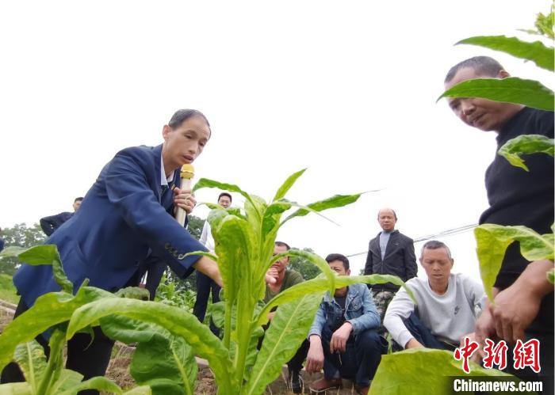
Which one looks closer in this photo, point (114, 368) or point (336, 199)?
point (336, 199)

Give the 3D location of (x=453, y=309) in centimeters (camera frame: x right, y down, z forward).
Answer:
(141, 90, 329)

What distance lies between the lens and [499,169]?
1.55 meters

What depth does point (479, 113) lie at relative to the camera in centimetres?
160

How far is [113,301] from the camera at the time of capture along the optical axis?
66 cm

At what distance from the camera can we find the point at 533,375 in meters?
1.34

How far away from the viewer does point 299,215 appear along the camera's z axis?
3.11 feet

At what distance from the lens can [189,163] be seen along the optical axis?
1830mm

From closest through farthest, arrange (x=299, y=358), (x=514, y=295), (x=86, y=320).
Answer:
(x=86, y=320), (x=514, y=295), (x=299, y=358)

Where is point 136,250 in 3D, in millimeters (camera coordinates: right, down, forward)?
(-536, 202, 1572)

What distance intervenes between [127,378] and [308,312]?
2.72 m

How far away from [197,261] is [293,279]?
338 cm

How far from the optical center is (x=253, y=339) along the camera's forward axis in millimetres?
1067

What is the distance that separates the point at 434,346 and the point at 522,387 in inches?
110

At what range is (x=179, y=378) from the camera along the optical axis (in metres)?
0.97

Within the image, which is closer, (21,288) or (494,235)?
(494,235)

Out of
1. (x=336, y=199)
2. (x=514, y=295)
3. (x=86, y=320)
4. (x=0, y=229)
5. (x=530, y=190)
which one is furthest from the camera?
(x=0, y=229)

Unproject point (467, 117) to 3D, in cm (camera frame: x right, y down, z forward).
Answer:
(75, -32, 163)

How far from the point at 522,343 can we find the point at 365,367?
107 inches

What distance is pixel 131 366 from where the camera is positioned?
3.10ft

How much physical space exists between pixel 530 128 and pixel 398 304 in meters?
2.12

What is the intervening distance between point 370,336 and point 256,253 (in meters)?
3.14

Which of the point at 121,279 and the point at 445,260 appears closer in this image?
the point at 121,279
